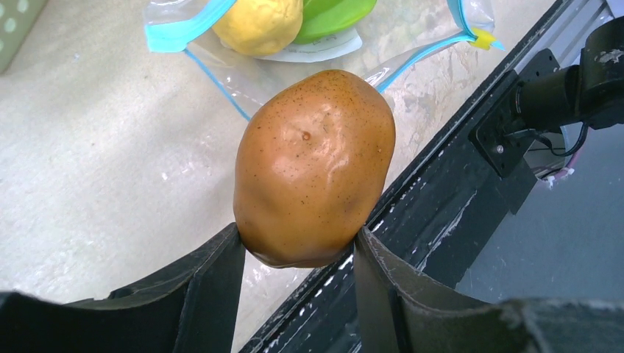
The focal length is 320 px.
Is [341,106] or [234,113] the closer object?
[341,106]

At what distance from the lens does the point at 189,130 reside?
9.68 inches

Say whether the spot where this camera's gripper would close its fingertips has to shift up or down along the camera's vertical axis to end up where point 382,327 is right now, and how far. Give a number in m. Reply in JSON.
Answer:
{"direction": "down", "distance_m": 0.017}

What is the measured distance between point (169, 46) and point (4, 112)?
15.7cm

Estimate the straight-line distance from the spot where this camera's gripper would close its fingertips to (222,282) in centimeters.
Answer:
5.0

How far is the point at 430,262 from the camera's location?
1.043ft

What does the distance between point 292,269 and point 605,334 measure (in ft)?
0.82

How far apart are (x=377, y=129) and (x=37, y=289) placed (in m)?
0.23

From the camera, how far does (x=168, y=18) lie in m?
0.14

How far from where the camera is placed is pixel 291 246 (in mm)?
118

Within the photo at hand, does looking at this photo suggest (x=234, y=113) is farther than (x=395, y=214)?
No

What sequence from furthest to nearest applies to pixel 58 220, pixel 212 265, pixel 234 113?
pixel 234 113, pixel 58 220, pixel 212 265

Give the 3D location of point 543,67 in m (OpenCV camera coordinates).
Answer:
(0.304, -0.148, 0.419)

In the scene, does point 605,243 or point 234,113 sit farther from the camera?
point 605,243

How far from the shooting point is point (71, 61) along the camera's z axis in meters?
0.22

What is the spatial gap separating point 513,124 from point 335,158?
354 millimetres

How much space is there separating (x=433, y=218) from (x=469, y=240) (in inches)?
2.08

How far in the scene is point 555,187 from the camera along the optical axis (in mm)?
410

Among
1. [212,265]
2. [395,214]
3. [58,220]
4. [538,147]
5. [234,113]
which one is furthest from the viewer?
[538,147]

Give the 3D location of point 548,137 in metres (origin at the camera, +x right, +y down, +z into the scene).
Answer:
(0.291, -0.050, 0.393)

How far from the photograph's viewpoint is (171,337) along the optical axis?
68 mm

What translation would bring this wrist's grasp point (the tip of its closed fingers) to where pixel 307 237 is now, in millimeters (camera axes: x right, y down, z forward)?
(4, -3, -32)

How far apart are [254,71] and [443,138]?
21.3 cm

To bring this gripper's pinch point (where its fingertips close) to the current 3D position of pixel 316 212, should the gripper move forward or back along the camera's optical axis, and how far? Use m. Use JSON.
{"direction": "back", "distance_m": 0.035}

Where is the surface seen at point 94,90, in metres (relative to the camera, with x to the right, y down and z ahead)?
(-0.157, -0.062, 0.223)

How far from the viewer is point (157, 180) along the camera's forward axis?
0.23 meters

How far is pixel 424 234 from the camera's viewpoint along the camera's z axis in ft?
1.05
